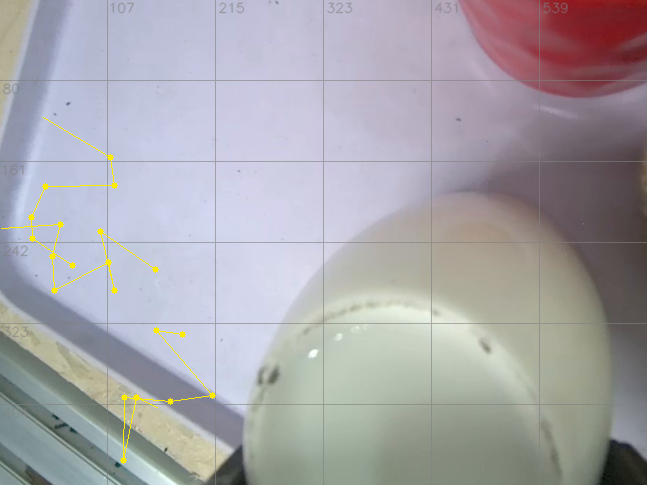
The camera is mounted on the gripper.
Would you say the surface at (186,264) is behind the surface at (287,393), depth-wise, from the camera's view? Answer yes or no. Yes.
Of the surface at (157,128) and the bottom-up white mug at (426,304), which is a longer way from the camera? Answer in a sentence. The more distant is the surface at (157,128).
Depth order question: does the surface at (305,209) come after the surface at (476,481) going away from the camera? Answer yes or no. Yes.
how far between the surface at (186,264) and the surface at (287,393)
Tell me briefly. Somewhere around 14.8 centimetres.
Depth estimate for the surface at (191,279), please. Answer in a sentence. The camera is 21.9 centimetres from the surface at (191,279).
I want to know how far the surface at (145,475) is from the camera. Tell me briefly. Somewhere near 24.5 centimetres.
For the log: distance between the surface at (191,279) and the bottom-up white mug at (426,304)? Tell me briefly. Roughly 16.3 centimetres.
